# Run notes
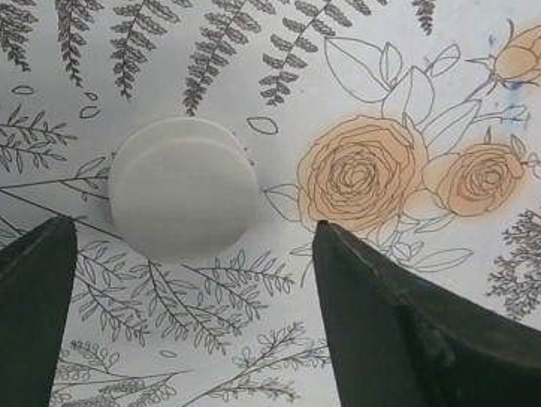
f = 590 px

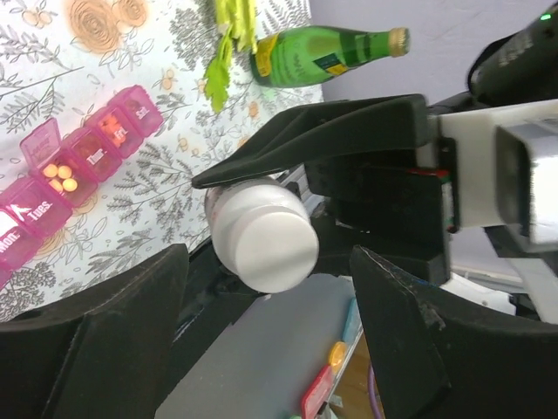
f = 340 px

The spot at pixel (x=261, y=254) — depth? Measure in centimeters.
14.8
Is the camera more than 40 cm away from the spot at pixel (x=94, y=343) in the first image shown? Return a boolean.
false
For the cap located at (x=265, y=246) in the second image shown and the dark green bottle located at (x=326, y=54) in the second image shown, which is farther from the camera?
dark green bottle
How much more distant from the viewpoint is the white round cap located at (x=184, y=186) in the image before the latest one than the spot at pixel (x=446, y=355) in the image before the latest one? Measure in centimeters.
7.3
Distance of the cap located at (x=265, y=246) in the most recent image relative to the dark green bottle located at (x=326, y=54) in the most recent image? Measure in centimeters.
30.8
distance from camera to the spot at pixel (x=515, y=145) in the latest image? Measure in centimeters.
12.0
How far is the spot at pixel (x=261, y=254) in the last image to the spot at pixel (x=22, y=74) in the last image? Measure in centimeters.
22.7
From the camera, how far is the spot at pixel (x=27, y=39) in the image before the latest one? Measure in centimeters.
12.9
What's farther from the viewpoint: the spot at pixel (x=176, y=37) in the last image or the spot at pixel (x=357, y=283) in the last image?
spot at pixel (x=176, y=37) in the last image
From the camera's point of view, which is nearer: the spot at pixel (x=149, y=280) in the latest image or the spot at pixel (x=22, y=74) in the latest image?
spot at pixel (x=149, y=280) in the latest image
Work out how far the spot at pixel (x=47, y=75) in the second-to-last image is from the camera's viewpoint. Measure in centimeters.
13.5
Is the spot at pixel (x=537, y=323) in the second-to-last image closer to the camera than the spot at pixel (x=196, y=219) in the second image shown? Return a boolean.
true
